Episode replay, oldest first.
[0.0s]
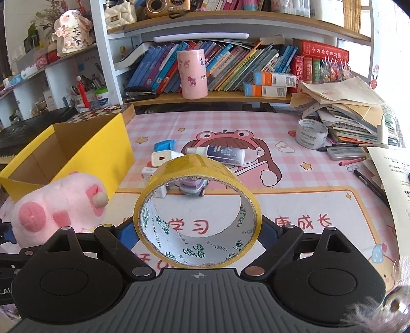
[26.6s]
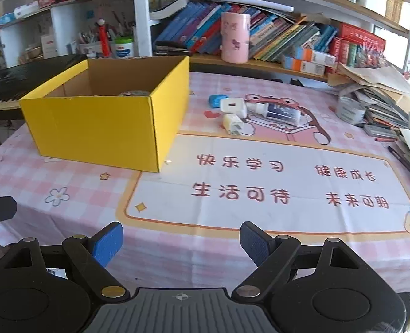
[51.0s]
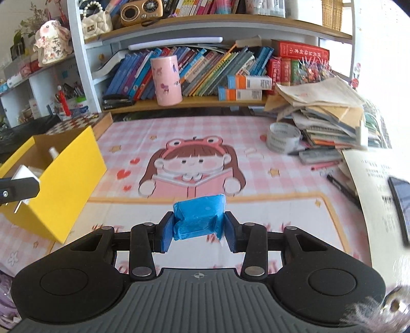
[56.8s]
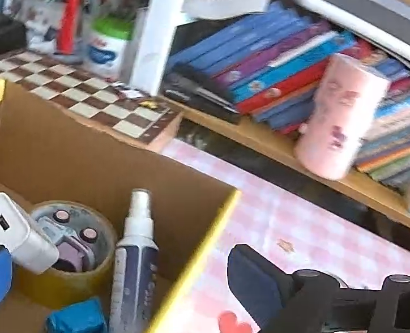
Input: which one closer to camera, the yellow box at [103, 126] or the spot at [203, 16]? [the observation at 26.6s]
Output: yellow box at [103, 126]
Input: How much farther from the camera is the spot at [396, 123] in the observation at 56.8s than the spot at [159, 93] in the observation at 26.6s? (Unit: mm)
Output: 339
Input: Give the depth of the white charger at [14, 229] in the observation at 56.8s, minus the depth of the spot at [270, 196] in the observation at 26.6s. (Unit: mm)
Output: -57
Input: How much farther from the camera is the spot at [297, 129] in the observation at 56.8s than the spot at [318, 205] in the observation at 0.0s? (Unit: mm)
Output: 383
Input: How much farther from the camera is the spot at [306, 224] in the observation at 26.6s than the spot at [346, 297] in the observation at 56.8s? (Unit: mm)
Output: 179
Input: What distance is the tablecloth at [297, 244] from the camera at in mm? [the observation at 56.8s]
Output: 500
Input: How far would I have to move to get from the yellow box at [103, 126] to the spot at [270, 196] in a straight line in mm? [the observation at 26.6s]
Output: 240
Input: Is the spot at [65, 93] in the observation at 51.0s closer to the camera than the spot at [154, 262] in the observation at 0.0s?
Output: no
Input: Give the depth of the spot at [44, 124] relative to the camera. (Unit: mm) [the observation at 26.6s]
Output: 287
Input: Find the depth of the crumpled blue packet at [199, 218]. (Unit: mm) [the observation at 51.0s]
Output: 122
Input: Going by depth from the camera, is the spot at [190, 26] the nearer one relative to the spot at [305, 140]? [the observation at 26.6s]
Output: no
